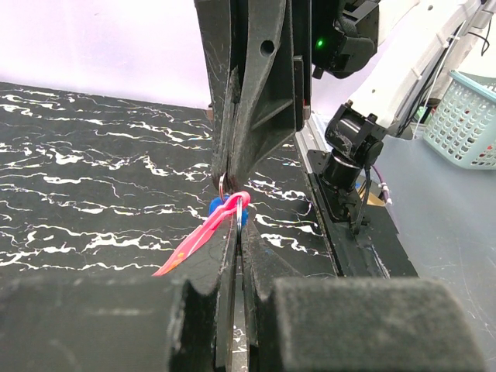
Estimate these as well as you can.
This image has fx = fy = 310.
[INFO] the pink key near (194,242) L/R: left
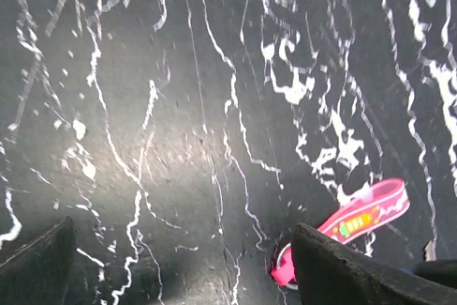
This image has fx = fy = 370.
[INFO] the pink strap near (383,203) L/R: right
